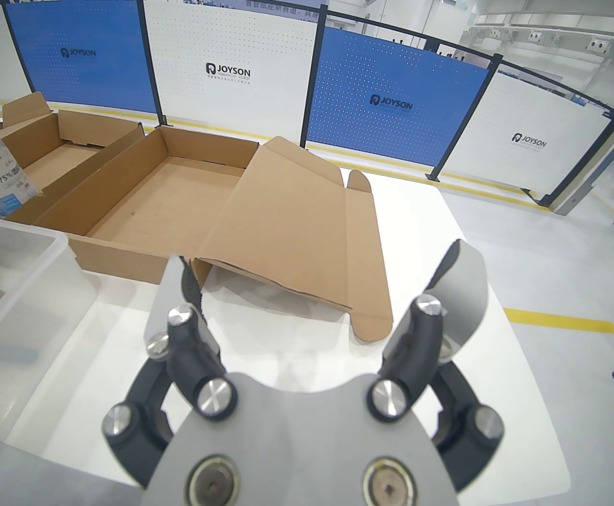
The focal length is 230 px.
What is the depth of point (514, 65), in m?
1.761
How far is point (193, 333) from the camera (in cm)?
7.3
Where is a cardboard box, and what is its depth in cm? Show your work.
Pixel: (282, 222)
Edge pixels: (87, 178), (381, 254)
Size in the image = √((381 - 87)² + (254 - 178)²) = 304 px
Physical size ≈ 48.1 cm
Depth = focal length · physical size / size in the image = 230 · 48.1 / 304 = 36.4 cm
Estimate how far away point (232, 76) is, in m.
2.028
